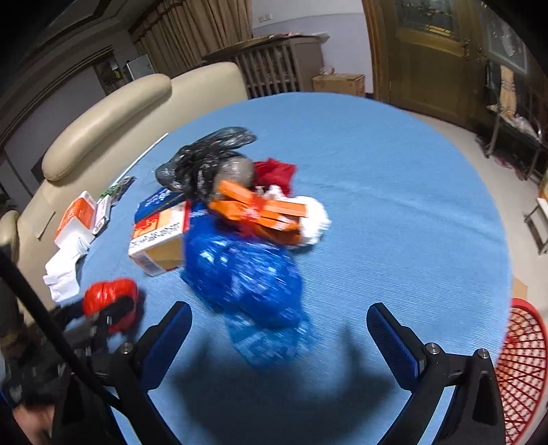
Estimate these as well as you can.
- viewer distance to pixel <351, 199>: 0.217m
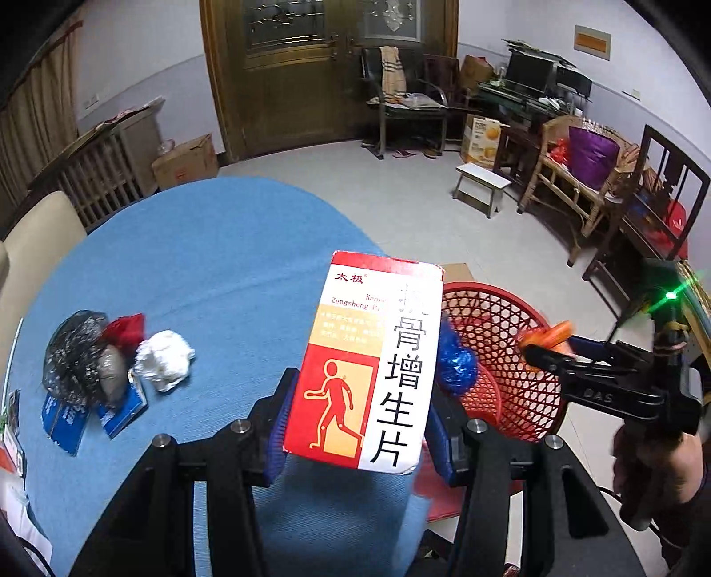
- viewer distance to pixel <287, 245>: 0.329m
